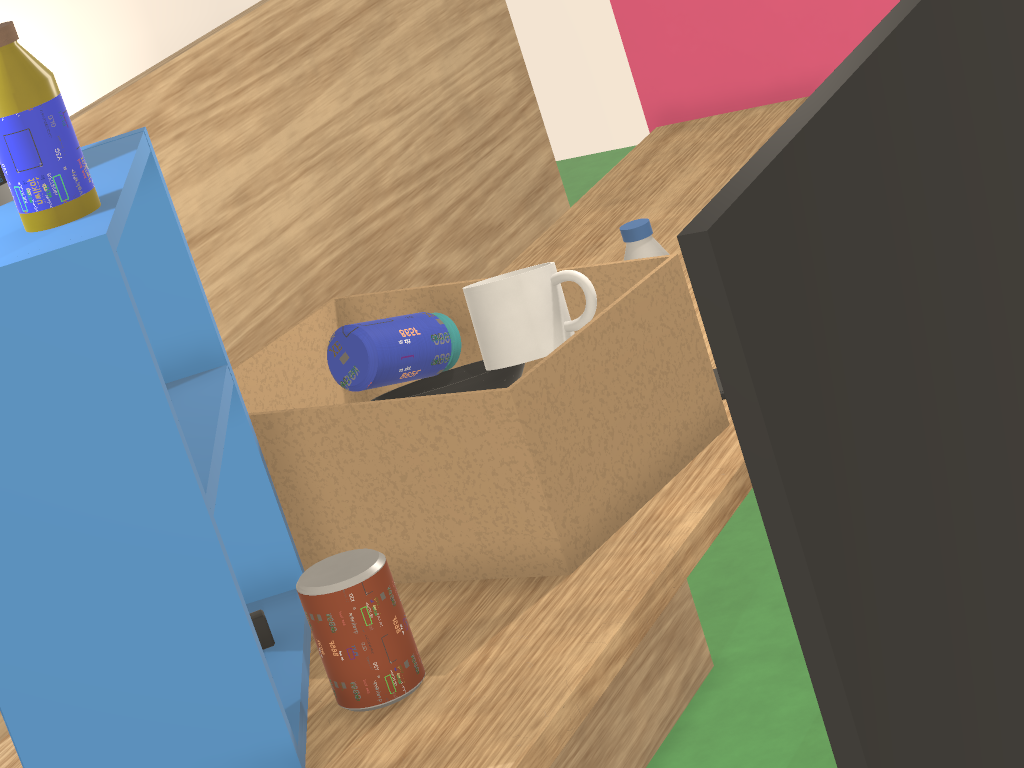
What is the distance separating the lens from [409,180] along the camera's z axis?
137.68 inches

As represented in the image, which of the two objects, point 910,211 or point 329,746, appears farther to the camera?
point 329,746

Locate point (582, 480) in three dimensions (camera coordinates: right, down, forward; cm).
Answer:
(6.0, 8.1, 235.6)

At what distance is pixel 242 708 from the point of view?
2088 millimetres

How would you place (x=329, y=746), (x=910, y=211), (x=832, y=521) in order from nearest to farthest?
(x=832, y=521) < (x=910, y=211) < (x=329, y=746)

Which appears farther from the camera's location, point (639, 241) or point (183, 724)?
point (639, 241)

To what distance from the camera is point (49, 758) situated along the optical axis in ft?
6.86

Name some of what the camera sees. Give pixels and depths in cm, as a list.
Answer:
- mug (525,313): 247.4 cm

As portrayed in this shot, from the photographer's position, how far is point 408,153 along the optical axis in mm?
3505

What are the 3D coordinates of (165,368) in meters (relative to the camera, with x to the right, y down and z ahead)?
(-0.296, -0.013, 2.387)

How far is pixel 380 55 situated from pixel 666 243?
50.1 centimetres

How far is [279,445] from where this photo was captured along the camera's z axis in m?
2.44

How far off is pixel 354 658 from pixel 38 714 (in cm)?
25.0

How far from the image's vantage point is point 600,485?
7.799 ft

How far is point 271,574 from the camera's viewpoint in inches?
96.30

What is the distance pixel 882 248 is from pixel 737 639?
7.555 feet

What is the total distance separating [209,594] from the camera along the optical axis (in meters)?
2.06

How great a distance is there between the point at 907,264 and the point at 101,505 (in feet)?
1.99
